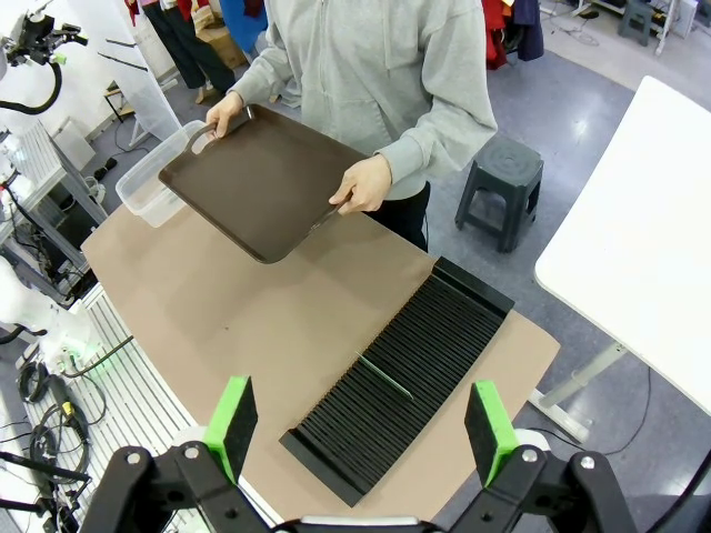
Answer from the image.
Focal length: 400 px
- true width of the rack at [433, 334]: 177 mm
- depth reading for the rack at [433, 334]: 739 mm
